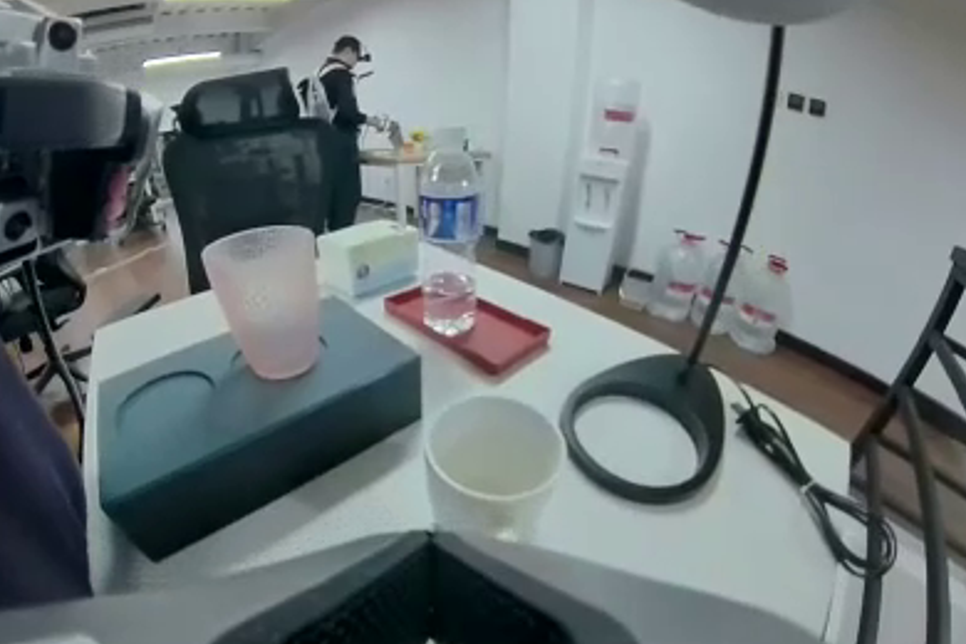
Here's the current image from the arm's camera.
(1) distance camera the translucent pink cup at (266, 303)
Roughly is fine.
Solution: Roughly 24 cm.
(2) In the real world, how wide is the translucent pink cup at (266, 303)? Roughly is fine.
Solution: My estimate is 7 cm.
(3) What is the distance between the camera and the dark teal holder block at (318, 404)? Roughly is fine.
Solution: 25 cm from the camera.
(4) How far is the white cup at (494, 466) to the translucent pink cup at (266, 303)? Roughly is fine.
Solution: About 19 cm apart.
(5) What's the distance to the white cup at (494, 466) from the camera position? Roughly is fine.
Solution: The camera is 25 cm from the white cup at (494, 466).
